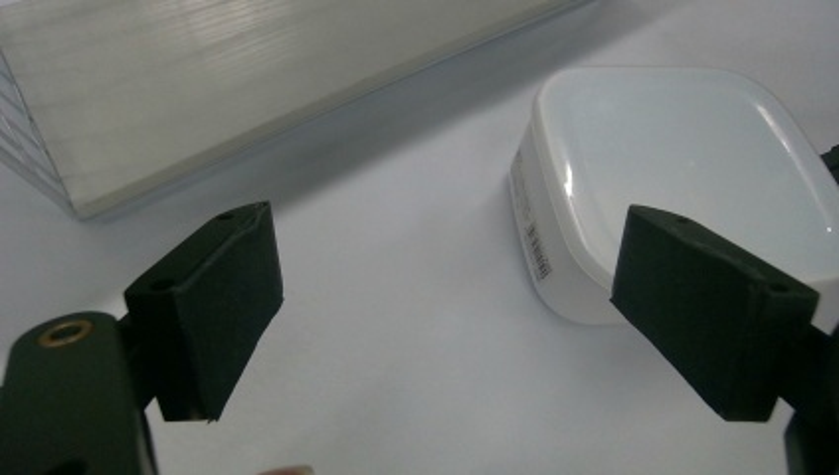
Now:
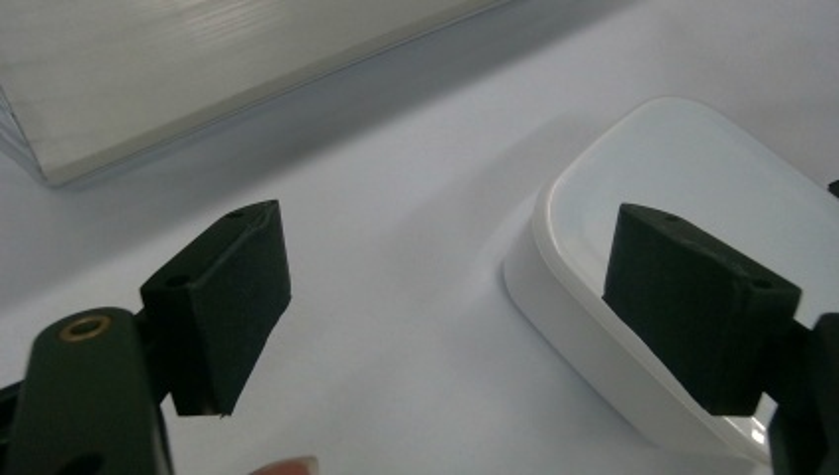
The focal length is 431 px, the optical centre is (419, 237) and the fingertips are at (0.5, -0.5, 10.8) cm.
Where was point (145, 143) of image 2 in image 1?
[168, 176]
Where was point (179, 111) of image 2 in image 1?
[200, 145]
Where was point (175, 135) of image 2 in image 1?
[196, 168]
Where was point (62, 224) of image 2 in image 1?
[90, 255]
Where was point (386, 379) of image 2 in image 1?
[402, 389]
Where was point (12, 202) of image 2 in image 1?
[46, 235]
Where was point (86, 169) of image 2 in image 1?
[112, 202]
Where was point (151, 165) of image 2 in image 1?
[173, 196]
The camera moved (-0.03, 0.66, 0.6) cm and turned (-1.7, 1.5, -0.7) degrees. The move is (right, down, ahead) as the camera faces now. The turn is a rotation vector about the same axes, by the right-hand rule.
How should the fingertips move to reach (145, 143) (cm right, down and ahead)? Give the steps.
Same point in image 1: (168, 176)
Lens distortion: small
Without the rotation = (168, 176) rotated by (1.7, -1.5, 0.7) degrees = (152, 159)
Disparity in y = 159 - 143 = 16 px
Pixels from centre = 159 - 237 = -78 px
Depth = (focal length × move down - pixels from centre × move ahead) / disparity = (431 × 0.66 - (-78) × 0.6) / 16 = (284.46 - (-46.8)) / 16 = 331.26 / 16 = 20.7 cm
Right of the camera ≈ -13.3 cm
Down from the camera ≈ -4.6 cm
Offset = (right, down, depth) - fingertips = (-13.3, -4.6, 20.7) - (0.5, -0.5, 10.8) = (-13.8, -4.1, 9.9) cm
Would the fingertips close on that exact spot? no
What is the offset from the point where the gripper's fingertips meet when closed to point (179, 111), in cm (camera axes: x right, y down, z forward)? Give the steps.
Same point in image 1: (200, 145)
Lens distortion: small
Without the rotation = (200, 145) rotated by (1.7, -1.5, 0.7) degrees = (185, 127)
Disparity in y = 127 - 111 = 16 px
Pixels from centre = 127 - 237 = -110 px
Depth = (focal length × move down - pixels from centre × move ahead) / disparity = (431 × 0.66 - (-110) × 0.6) / 16 = (284.46 - (-66)) / 16 = 350.46 / 16 = 21.9 cm
Right of the camera ≈ -12.4 cm
Down from the camera ≈ -6.5 cm
Offset = (right, down, depth) - fingertips = (-12.4, -6.5, 21.9) - (0.5, -0.5, 10.8) = (-12.9, -6.0, 11.1) cm
Would the fingertips close on that exact spot? no
